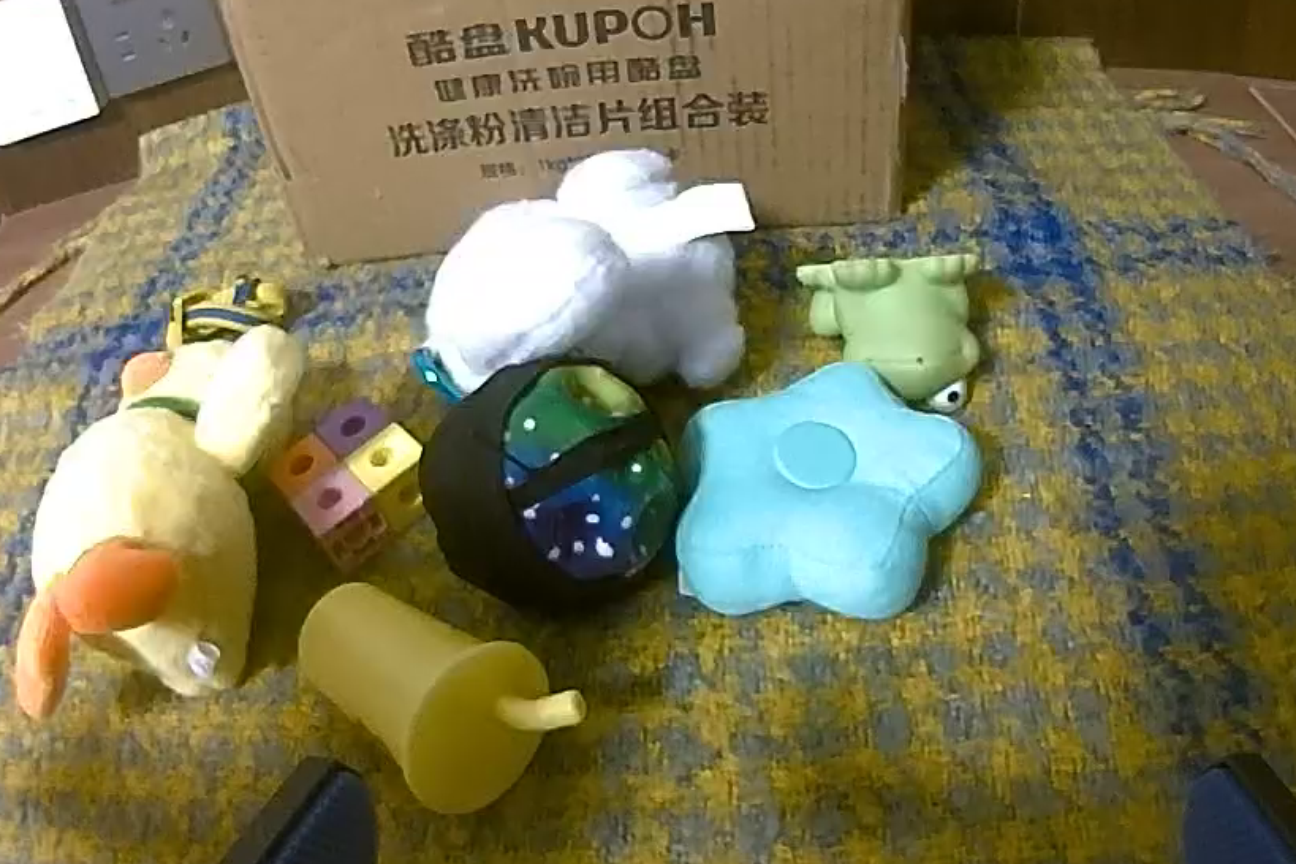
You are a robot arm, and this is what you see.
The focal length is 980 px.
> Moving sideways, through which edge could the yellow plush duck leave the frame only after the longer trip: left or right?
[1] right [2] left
1
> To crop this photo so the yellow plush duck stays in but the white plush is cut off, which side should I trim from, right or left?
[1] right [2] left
1
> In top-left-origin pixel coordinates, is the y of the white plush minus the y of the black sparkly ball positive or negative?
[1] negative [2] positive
1
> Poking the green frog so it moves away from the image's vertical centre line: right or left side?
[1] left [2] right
1
